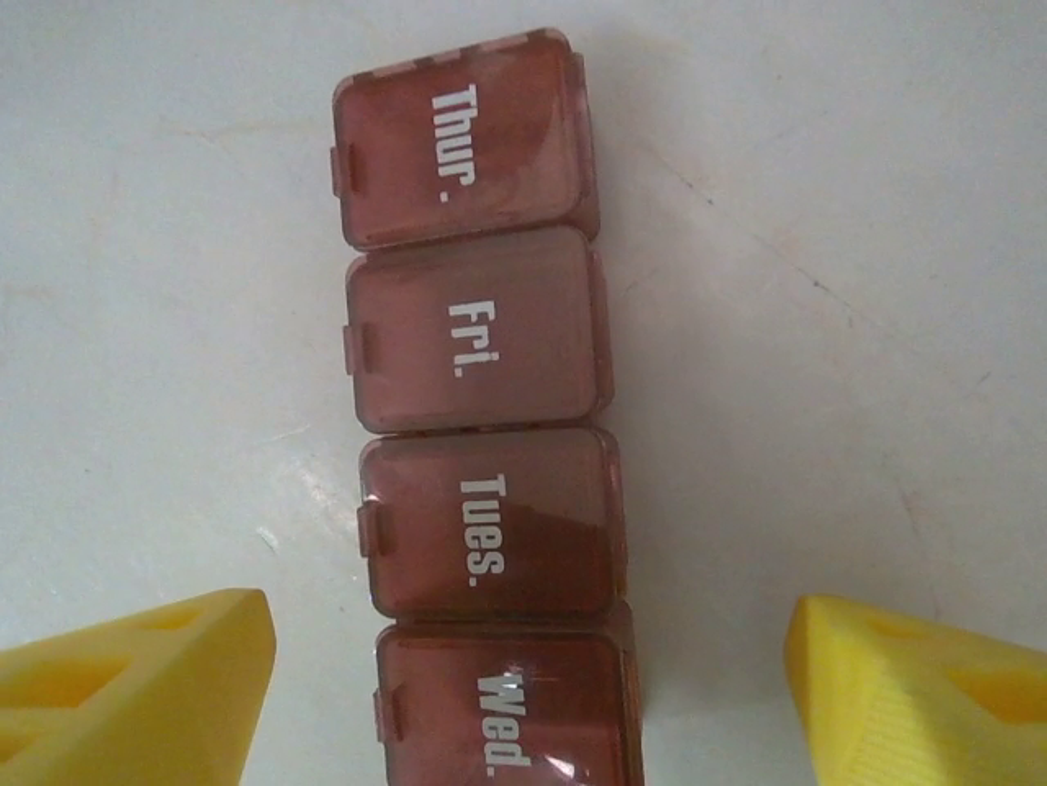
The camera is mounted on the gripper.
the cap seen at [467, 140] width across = 0.03 metres
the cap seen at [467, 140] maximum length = 0.04 metres
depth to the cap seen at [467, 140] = 0.10 metres
